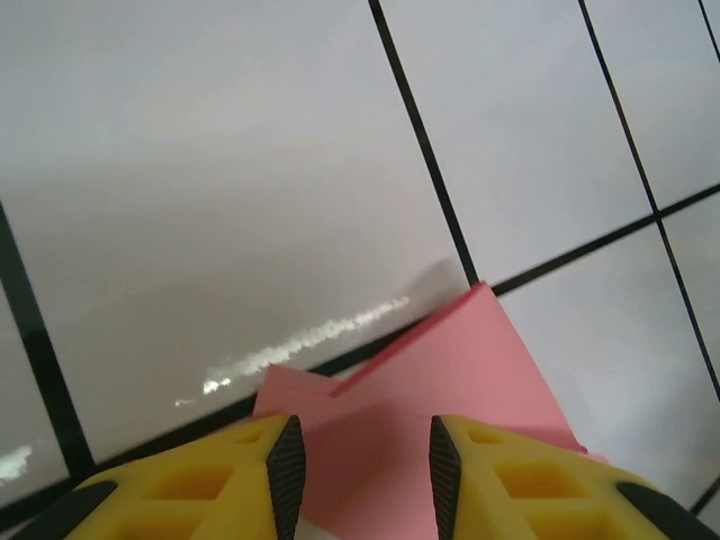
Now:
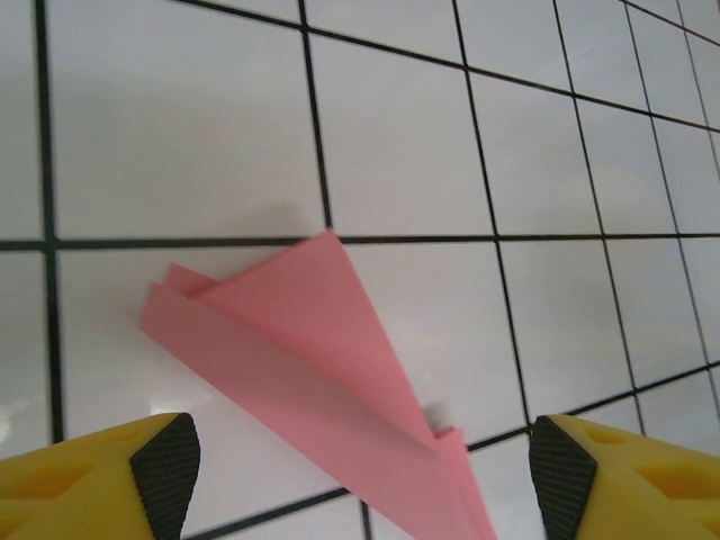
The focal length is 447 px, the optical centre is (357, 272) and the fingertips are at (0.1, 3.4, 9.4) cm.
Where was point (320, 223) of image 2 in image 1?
[463, 278]
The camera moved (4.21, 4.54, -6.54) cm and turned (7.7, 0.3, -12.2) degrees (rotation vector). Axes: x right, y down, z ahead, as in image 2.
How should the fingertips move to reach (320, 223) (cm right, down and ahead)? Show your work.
In image 1: (463, 278)
Lens distortion: small
Corrected for the turn = (463, 278) rotated by (-7.7, -0.3, 12.2) degrees = (452, 361)
Shift in y = 361 - 223 = 138 px
Pixels from centre = 361 - 272 = 89 px
Depth = (focal length * move down - pixels from centre * move ahead) / shift = (447 * 4.54 - 89 * (-6.54)) / 138 = (2029.38 - (-582.06)) / 138 = 2611.44 / 138 = 18.9 cm
Right of the camera = (x - centre x) * depth / focal length = (320 - 357) * 18.9 / 447 = -1.6 cm
Down from the camera = (y - centre y) * depth / focal length = (223 - 272) * 18.9 / 447 = -2.1 cm
From the fingertips = (right, down, depth) - fingertips = (-1.6, -2.1, 18.9) - (0.1, 3.4, 9.4) = (-1.7, -5.5, 9.5) cm
Would closing now pinch that exact spot? no
